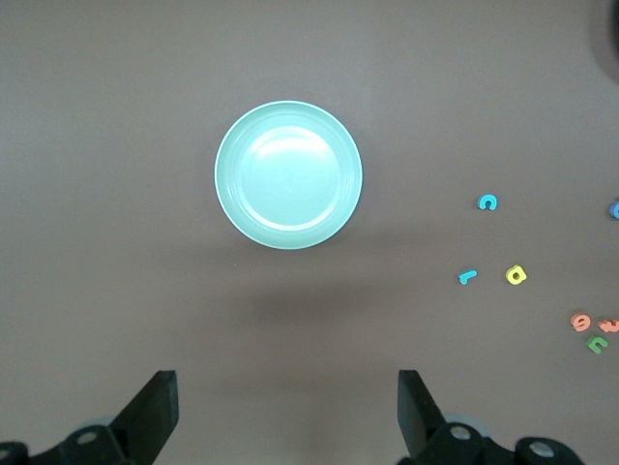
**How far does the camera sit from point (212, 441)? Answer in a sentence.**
Seen from the camera, point (212, 441) lies at a depth of 604 millimeters.

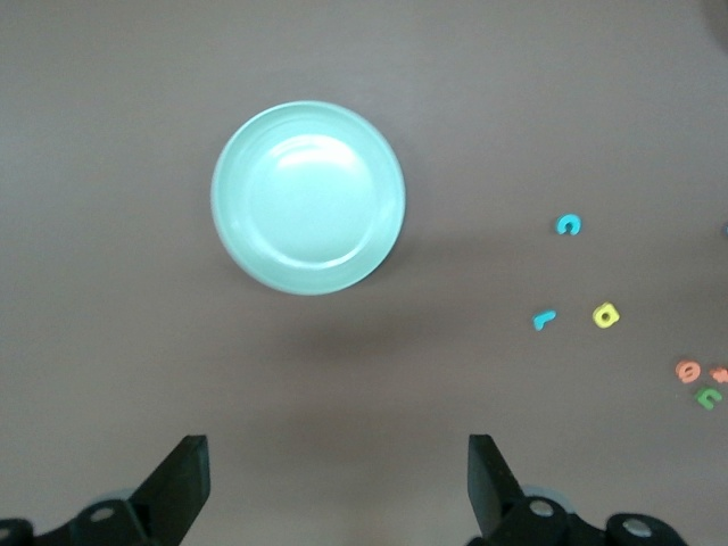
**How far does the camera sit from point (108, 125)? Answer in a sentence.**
Seen from the camera, point (108, 125) lies at a depth of 459 millimeters.

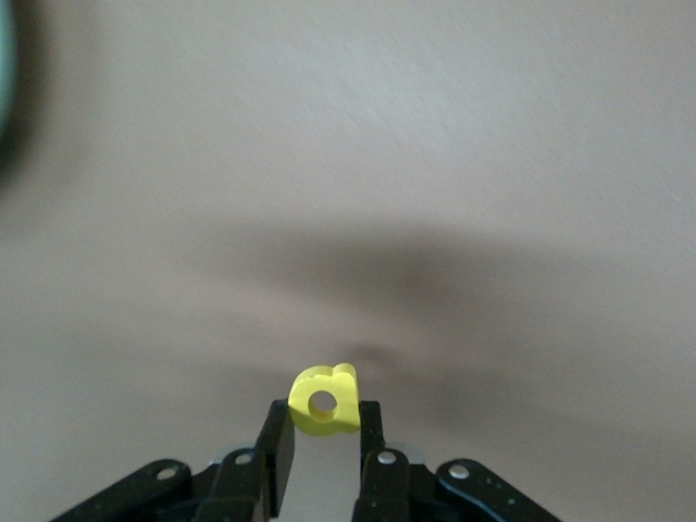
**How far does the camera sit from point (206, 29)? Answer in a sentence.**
Seen from the camera, point (206, 29) lies at a depth of 186 millimeters.

